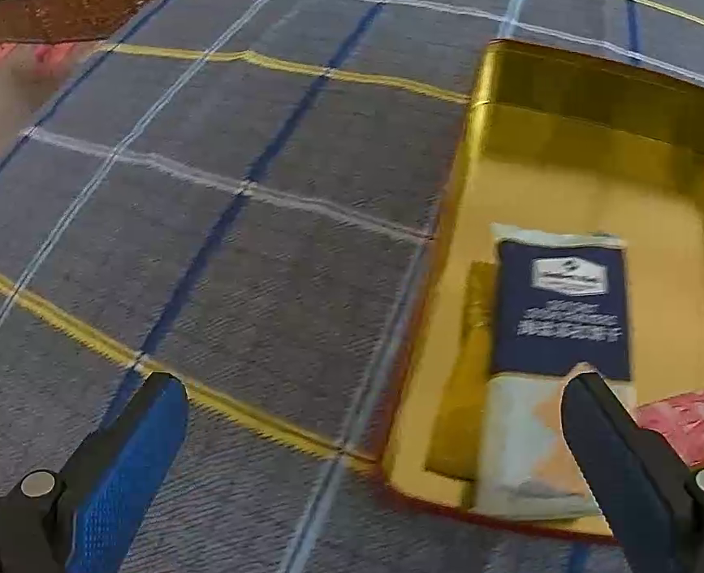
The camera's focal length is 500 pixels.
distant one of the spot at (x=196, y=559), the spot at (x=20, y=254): spot at (x=20, y=254)
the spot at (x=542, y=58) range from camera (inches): 9.5
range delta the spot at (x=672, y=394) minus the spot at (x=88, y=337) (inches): -1.5
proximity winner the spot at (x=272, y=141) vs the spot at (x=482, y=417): spot at (x=482, y=417)
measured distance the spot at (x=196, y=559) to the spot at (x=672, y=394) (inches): 8.5
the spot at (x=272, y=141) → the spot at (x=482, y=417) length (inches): 7.7
